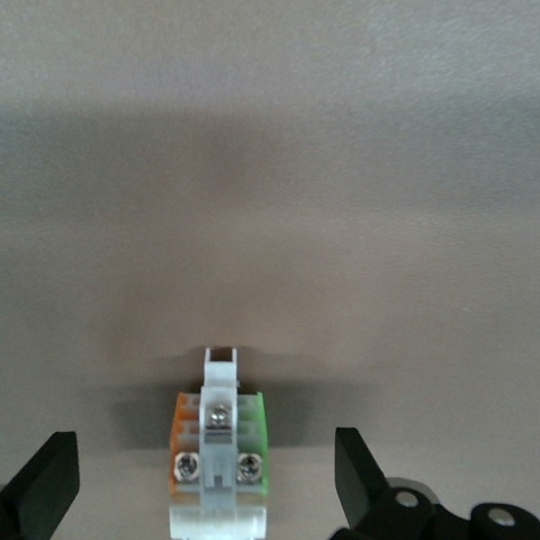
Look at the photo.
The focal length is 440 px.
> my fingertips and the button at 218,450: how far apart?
1.7 in
